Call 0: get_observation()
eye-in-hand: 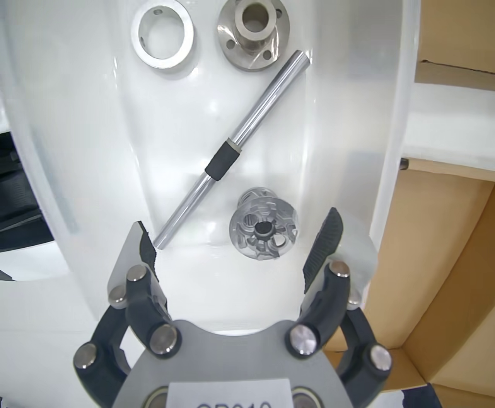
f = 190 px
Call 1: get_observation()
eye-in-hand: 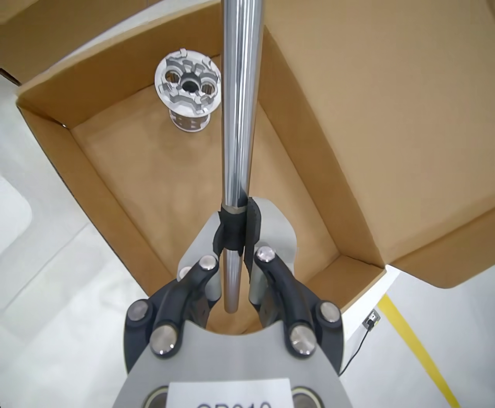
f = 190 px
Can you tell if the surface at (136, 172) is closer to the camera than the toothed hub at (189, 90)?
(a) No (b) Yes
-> a
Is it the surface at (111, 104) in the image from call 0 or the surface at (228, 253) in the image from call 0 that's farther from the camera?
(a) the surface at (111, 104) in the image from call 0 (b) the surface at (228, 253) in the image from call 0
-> b
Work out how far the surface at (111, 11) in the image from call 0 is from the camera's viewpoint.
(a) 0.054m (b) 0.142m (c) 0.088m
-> b
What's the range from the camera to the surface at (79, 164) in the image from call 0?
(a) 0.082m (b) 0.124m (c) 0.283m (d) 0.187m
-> d
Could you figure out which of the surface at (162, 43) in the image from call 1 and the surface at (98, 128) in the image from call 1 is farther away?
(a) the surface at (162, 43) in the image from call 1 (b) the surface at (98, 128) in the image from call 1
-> b
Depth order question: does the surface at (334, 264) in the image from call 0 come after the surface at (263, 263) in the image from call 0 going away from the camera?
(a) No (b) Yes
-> a
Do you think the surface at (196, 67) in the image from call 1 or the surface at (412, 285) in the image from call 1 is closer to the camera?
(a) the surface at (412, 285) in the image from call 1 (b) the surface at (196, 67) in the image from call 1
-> b
